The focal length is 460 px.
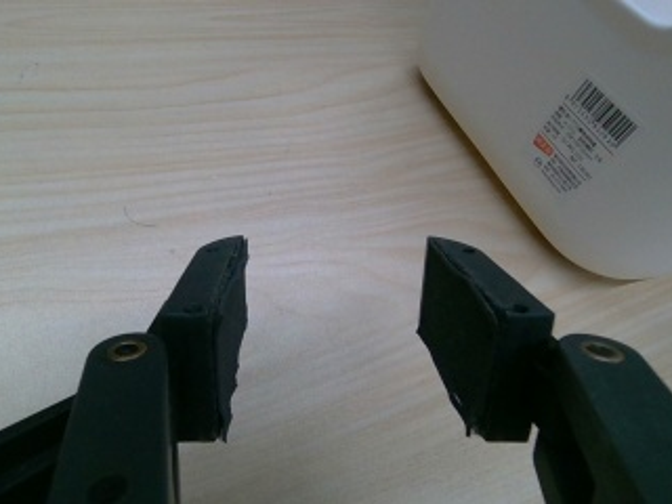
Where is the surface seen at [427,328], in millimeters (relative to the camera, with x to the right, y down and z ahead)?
(21, 18, 110)

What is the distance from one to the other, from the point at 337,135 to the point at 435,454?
0.14 metres

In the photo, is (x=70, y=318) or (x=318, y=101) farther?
(x=318, y=101)

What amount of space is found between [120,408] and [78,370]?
8.5cm

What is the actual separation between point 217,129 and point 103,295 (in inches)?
3.55

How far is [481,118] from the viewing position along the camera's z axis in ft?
0.67

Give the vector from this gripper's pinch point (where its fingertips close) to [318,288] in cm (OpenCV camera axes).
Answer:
(-0.7, 0.7, 4.9)

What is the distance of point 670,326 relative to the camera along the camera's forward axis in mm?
196

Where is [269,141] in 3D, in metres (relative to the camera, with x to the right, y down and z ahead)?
(-0.029, -0.049, 0.199)

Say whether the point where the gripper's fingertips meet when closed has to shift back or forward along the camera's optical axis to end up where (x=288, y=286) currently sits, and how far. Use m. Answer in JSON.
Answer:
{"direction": "forward", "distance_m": 0.047}

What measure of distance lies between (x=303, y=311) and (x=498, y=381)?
0.09m

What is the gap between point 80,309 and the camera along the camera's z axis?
0.14 metres

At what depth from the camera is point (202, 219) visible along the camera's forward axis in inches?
6.55

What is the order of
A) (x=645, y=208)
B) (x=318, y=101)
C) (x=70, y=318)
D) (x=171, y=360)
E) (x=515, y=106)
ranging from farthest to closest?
1. (x=318, y=101)
2. (x=515, y=106)
3. (x=645, y=208)
4. (x=70, y=318)
5. (x=171, y=360)

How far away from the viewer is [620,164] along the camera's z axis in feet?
0.51

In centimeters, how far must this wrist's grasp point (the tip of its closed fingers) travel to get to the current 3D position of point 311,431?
5.2

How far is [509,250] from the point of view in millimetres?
196

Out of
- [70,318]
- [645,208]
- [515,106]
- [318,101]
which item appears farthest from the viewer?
[318,101]

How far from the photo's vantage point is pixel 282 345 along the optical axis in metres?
0.15

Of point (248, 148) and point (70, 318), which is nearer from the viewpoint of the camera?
point (70, 318)

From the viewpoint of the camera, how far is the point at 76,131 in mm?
175

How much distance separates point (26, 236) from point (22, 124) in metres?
0.06

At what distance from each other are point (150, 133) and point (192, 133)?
0.057 ft

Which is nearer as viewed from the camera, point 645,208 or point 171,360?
point 171,360

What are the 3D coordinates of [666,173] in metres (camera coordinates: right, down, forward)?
(0.102, -0.024, 0.150)

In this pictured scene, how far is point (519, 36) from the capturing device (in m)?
0.18

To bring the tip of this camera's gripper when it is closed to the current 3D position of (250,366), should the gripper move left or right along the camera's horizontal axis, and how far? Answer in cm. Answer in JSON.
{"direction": "left", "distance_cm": 2.7}
